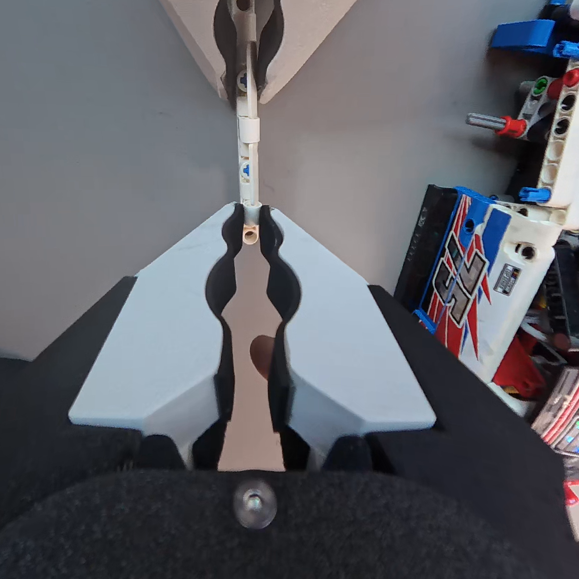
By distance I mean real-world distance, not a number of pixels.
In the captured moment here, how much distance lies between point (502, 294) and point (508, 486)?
0.112 meters

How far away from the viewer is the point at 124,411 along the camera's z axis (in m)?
0.066

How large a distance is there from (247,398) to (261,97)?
16.7 cm

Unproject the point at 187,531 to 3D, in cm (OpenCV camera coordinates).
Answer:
(-1.3, 3.0, 5.0)

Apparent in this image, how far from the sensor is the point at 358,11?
129mm

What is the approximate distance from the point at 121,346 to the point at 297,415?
0.125 feet

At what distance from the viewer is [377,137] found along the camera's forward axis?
15.6 centimetres

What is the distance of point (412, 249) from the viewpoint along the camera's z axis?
0.187 meters

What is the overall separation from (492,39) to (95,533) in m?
0.191

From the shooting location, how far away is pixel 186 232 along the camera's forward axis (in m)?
0.164

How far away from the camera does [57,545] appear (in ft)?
0.156

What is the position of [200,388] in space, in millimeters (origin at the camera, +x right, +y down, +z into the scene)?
(-17, 18, 70)

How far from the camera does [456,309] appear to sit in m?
0.176

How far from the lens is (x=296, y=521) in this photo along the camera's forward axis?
0.052 meters

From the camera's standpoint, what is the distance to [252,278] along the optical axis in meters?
0.184

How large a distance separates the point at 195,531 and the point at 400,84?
159 millimetres

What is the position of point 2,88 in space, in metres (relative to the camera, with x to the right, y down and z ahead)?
(-0.106, -0.074, 0.119)
